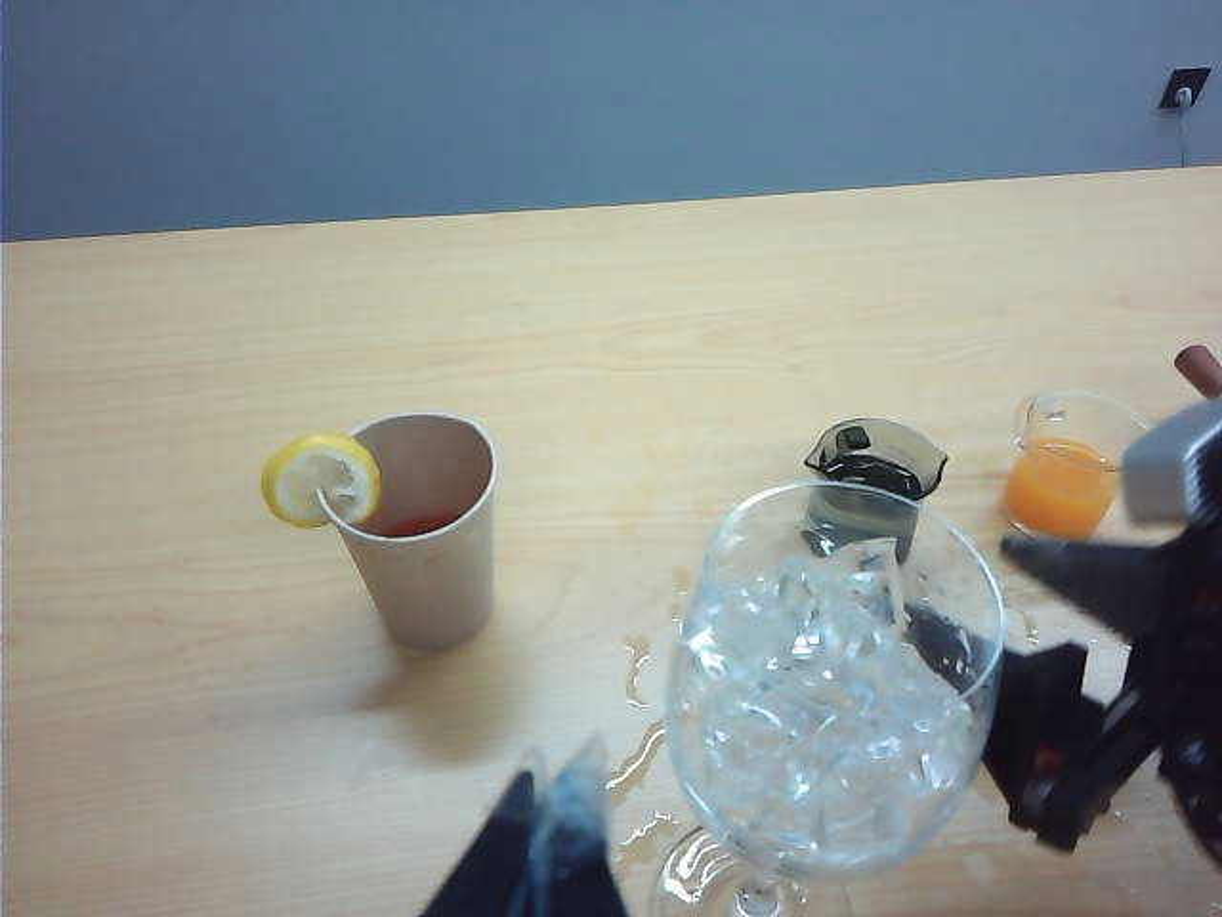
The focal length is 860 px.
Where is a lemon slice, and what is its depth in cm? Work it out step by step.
Pixel: (329, 463)
Endpoints: (320, 434), (320, 524)
Apparent size = 524 - 434 = 90 px
Real size ≈ 3.7 cm
Depth = focal length * real size / apparent size = 860 * 3.7 / 90 = 35.4 cm
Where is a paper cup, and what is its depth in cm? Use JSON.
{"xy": [422, 553], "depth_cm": 34.3}
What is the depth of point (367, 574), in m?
0.366
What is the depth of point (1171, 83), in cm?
180.9
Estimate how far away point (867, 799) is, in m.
0.190
